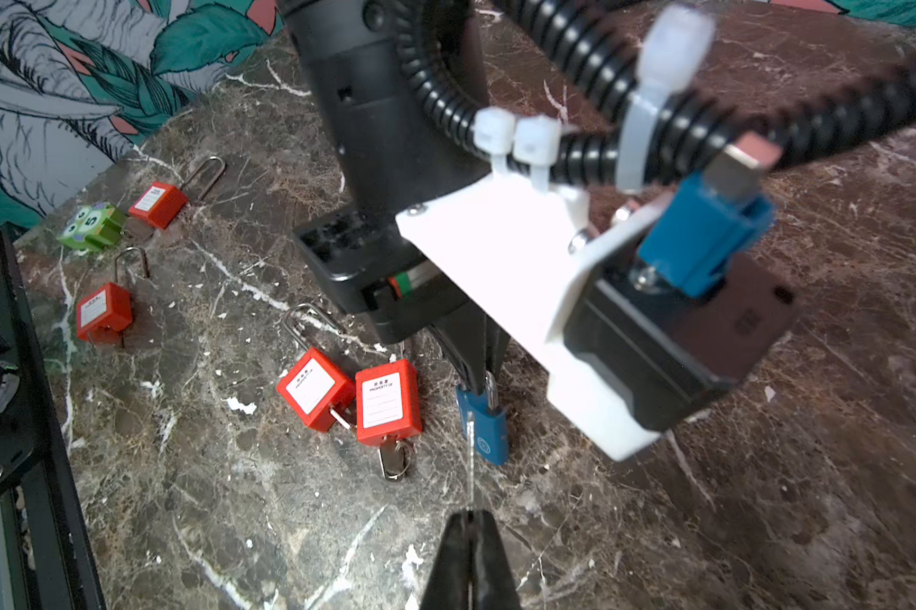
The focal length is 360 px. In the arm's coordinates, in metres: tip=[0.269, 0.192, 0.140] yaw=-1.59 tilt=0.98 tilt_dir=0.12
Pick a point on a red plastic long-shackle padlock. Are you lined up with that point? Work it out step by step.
Red plastic long-shackle padlock: at (317, 388)
Where the gripper would land if it went straight down: (510, 531)
Gap right in the image ≈ -0.128 m
Gap up in the image ≈ 0.085 m
Image right, in the arm's axes = (cos(yaw), sin(yaw)) = (cos(-1.59), sin(-1.59)) = (-0.019, -1.000)
Image up, in the arm's axes = (-sin(yaw), cos(yaw)) = (1.000, -0.019)
Move = gap right × image right + gap up × image up = -0.128 × (-0.019, -1.000) + 0.085 × (1.000, -0.019) = (0.087, 0.126) m
New position = tip + move = (0.269, 0.192) + (0.087, 0.126) = (0.356, 0.318) m
Length of the move = √(0.087² + 0.126²) = 0.153 m
Lined up (within 0.02 m)? 0.153 ≥ 0.02, so no
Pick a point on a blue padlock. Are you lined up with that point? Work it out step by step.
Blue padlock: at (476, 403)
Where the gripper would land if it went straight down: (510, 531)
Gap right in the image ≈ -0.010 m
Gap up in the image ≈ 0.058 m
Image right, in the arm's axes = (cos(yaw), sin(yaw)) = (cos(-1.59), sin(-1.59)) = (-0.019, -1.000)
Image up, in the arm's axes = (-sin(yaw), cos(yaw)) = (1.000, -0.019)
Move = gap right × image right + gap up × image up = -0.010 × (-0.019, -1.000) + 0.058 × (1.000, -0.019) = (0.058, 0.009) m
New position = tip + move = (0.269, 0.192) + (0.058, 0.009) = (0.327, 0.201) m
Length of the move = √(0.058² + 0.009²) = 0.059 m
Lined up (within 0.02 m)? 0.059 ≥ 0.02, so no
